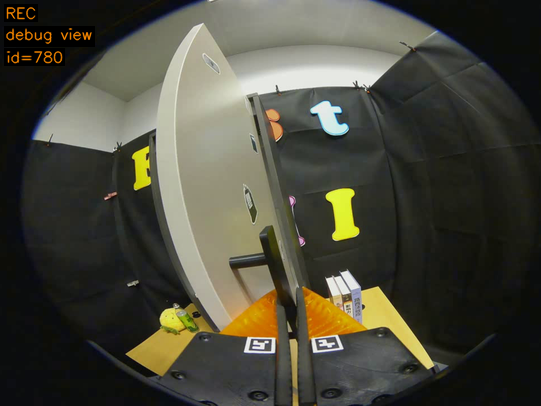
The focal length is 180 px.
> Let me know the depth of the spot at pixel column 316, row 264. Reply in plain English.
Maybe 84.0 centimeters.
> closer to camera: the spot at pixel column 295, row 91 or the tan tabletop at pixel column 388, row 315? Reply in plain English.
The closer one is the tan tabletop at pixel column 388, row 315.
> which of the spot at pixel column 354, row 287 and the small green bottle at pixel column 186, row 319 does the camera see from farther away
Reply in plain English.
I think the small green bottle at pixel column 186, row 319.
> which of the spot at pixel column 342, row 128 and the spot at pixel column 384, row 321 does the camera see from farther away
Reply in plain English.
The spot at pixel column 342, row 128 is more distant.
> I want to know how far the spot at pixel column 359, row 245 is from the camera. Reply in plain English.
Close to 82.5 centimeters.
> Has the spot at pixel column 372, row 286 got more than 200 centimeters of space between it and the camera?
no
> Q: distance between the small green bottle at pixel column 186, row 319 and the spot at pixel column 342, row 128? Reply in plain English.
Estimated: 126.0 centimeters.
